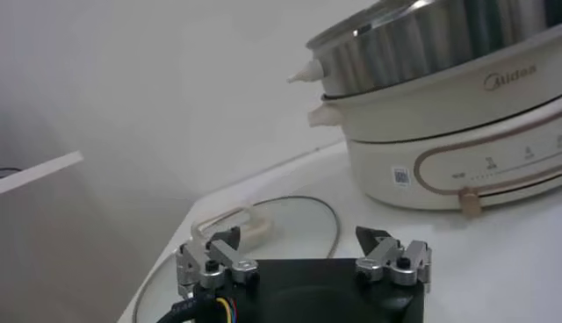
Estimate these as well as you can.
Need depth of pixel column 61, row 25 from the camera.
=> 63.8 centimetres
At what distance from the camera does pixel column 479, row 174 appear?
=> 26.0 centimetres
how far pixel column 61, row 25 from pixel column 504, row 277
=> 87.4 centimetres
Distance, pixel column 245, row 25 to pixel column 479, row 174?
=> 56.4 centimetres
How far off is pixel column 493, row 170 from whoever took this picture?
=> 25.5 centimetres
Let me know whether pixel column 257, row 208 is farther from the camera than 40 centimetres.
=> Yes
